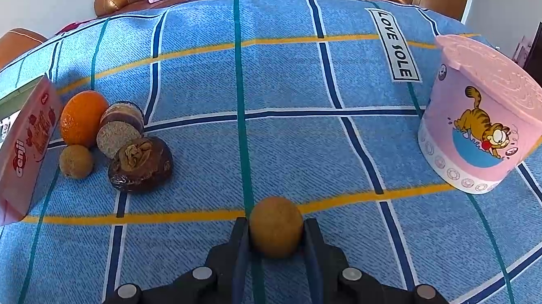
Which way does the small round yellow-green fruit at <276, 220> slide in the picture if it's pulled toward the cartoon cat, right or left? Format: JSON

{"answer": "right"}

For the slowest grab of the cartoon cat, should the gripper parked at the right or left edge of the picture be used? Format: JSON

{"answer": "left"}

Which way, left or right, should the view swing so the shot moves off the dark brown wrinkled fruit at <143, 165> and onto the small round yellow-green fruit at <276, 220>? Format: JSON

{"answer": "right"}

